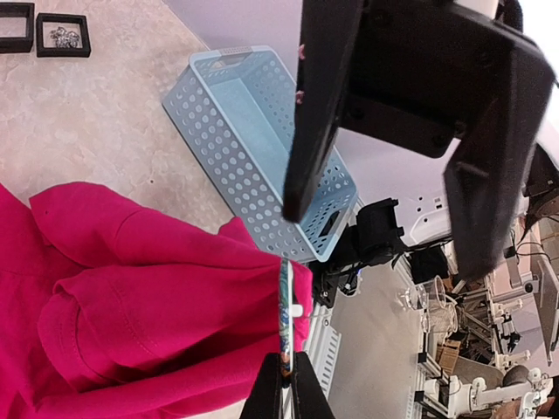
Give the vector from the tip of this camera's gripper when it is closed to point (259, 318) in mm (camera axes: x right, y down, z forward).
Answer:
(-8, -8, 24)

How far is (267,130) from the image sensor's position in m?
0.512

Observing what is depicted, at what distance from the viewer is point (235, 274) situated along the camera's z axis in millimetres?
122

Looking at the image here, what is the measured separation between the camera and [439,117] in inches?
4.36

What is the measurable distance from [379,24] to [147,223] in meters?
0.135

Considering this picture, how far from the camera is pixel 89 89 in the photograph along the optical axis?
11.23 inches

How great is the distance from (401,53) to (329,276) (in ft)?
1.378

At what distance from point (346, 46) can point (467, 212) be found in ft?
0.207

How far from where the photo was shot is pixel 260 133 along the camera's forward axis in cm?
49.6

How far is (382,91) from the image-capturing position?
0.376 ft

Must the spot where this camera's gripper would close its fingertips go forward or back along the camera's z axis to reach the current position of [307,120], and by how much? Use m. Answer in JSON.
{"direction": "back", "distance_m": 0.019}

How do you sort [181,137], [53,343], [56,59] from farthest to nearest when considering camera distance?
[181,137] → [56,59] → [53,343]

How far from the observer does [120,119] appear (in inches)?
12.13

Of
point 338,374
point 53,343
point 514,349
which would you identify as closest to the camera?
point 53,343

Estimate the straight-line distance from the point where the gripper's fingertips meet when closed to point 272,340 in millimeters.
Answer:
18

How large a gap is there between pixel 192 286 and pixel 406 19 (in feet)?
0.428

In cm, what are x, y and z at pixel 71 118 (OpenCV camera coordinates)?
(-21.7, -9.4, 26.0)

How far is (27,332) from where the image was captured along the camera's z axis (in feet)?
0.523

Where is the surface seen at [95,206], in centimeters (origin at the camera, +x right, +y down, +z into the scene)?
(-11.5, -0.1, 16.9)

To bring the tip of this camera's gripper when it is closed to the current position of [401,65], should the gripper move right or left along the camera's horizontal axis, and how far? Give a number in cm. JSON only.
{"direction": "right", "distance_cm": 4.6}

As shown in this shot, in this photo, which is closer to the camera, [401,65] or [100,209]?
[401,65]

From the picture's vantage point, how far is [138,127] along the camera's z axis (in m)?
0.325

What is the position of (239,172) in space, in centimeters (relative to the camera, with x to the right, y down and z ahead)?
(-4.5, -4.1, 35.2)

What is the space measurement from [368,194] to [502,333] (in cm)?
339.4

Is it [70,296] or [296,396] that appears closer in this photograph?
[296,396]

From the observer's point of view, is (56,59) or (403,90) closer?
(403,90)

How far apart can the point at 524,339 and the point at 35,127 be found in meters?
4.290
